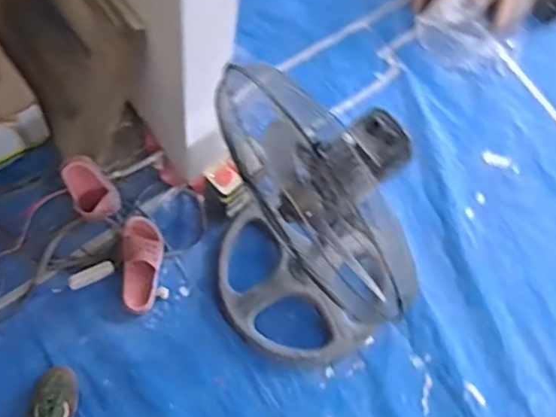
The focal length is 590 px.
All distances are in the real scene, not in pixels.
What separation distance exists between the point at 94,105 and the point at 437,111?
1.066 m

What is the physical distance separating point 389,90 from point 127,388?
1.192 meters

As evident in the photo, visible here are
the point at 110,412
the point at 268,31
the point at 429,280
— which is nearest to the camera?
the point at 110,412

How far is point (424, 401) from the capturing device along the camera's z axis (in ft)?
5.160

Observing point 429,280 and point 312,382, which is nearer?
point 312,382

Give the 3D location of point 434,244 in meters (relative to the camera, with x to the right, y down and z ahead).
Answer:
(0.452, 0.105, 1.749)

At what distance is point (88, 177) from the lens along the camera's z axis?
1.523m

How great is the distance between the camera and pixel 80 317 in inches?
60.10

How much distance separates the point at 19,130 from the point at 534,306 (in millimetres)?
1535

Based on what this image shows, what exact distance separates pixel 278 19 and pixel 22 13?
0.793 m

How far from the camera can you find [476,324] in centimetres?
164.2

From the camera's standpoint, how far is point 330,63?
1.916m

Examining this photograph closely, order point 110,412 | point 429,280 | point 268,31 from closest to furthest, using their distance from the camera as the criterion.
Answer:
point 110,412 < point 429,280 < point 268,31

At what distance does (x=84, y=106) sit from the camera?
1444mm

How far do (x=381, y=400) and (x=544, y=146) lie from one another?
0.962 m

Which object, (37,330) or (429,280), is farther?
(429,280)

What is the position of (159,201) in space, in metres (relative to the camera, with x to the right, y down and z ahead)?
(-0.346, -0.020, 1.688)

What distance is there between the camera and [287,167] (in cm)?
92.5

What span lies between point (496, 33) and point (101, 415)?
1751 mm

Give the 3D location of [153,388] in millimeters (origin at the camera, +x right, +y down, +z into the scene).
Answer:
(-321, 461, 1484)

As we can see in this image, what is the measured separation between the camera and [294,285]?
1562mm

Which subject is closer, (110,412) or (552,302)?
(110,412)

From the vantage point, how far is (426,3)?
6.467ft
